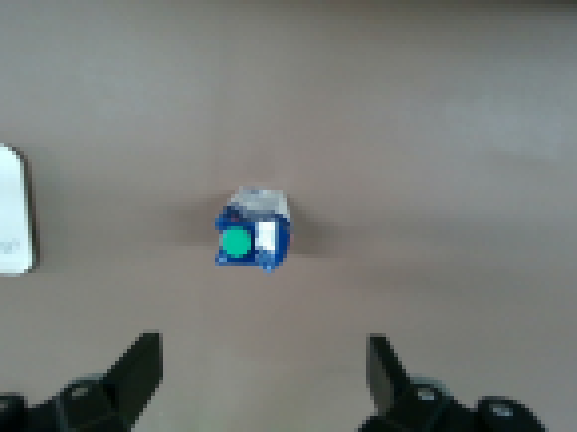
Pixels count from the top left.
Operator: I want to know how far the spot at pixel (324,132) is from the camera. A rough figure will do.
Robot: 55 centimeters
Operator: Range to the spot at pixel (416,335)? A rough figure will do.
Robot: 63 centimeters
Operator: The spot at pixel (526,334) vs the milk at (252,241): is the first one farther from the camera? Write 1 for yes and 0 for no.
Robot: 1
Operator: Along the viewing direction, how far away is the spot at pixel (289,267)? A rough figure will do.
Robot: 60 centimeters
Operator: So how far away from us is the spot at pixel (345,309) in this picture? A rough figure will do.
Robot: 61 centimeters
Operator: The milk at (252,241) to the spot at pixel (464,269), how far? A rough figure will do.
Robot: 40 centimeters
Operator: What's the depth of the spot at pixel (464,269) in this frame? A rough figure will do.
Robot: 60 centimeters
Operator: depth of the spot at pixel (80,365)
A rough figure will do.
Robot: 64 centimeters
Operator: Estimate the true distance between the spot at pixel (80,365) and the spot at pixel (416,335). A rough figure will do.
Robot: 62 centimeters
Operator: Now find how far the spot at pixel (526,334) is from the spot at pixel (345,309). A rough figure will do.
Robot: 33 centimeters
